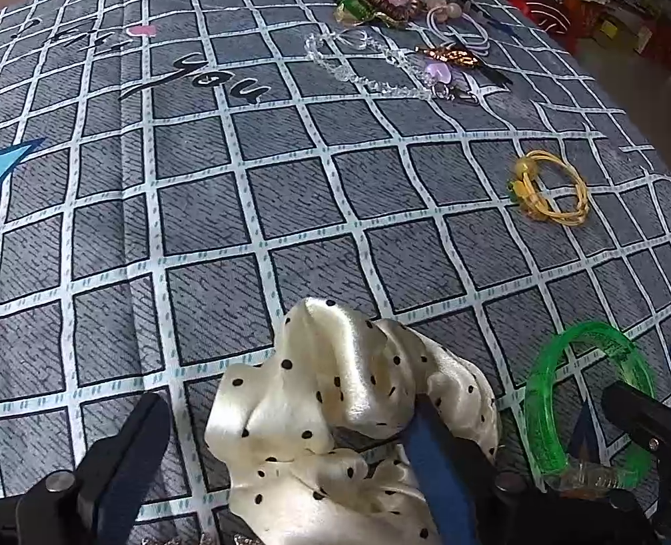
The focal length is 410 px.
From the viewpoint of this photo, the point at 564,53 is 325 mm away.
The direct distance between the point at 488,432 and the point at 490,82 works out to 237 mm.
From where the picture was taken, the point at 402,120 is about 212 mm away.
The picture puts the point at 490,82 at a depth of 255 mm.
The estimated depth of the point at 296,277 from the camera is 156 mm.
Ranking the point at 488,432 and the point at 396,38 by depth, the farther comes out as the point at 396,38.
